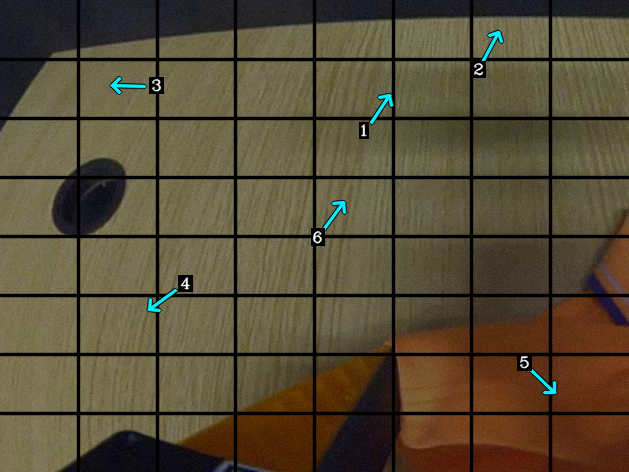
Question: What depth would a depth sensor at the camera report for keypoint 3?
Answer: Somewhere near 0.359 meters.

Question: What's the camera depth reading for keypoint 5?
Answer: The camera is 0.158 meters from keypoint 5.

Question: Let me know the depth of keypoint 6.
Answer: Maybe 0.247 meters.

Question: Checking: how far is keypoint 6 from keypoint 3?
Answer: About 0.232 meters.

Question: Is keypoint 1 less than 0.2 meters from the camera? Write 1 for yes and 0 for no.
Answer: 0

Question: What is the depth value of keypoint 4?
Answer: Approximately 0.251 meters.

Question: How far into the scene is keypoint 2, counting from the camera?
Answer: Estimated at 0.274 meters.

